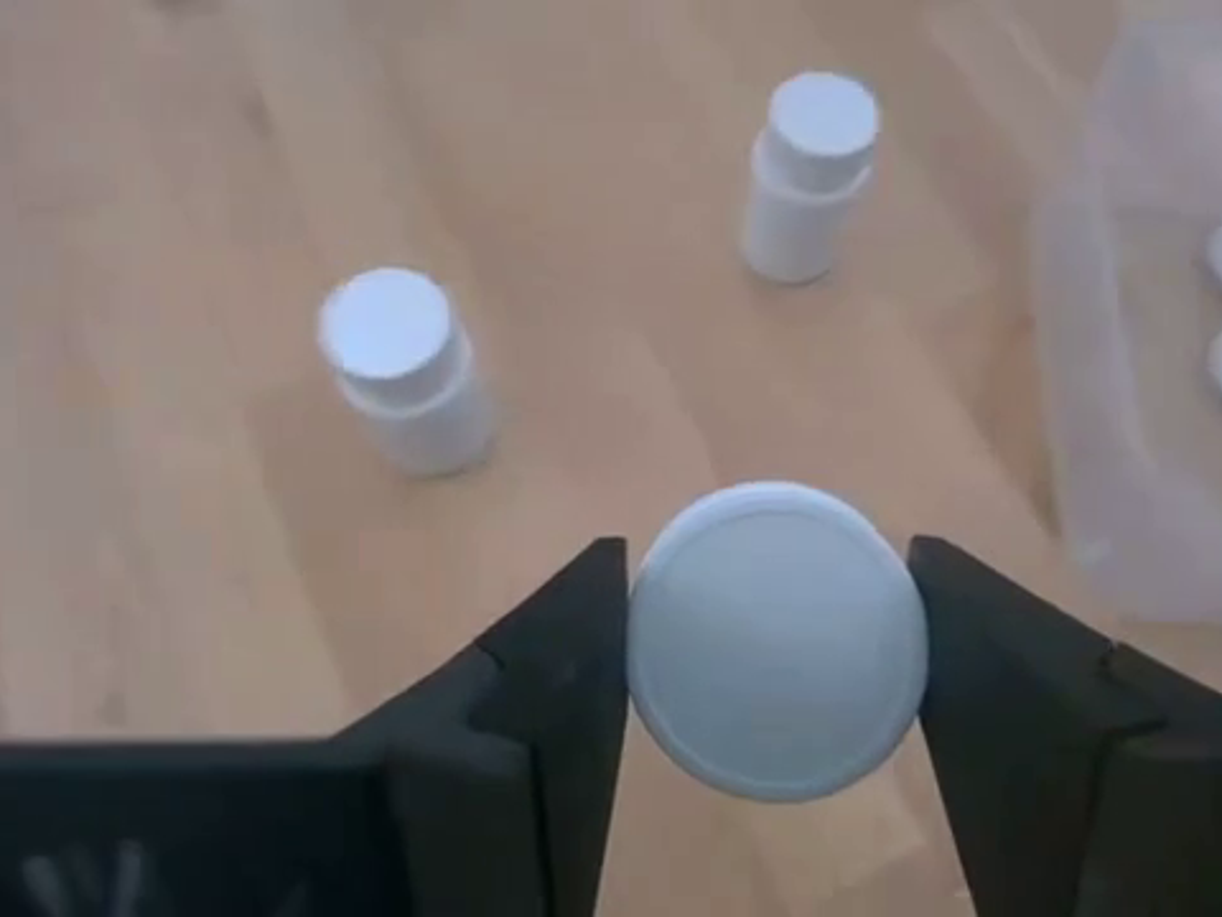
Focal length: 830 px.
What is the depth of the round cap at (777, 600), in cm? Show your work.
Actual size ≈ 3.8 cm
Endpoints: (777, 482), (777, 801)
Apparent size = 801 - 482 = 319 px
Distance from the camera = focal length * actual size / apparent size = 830 * 3.8 / 319 = 9.9 cm
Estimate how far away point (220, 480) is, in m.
0.279
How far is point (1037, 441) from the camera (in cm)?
30.4
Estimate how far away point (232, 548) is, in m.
0.271
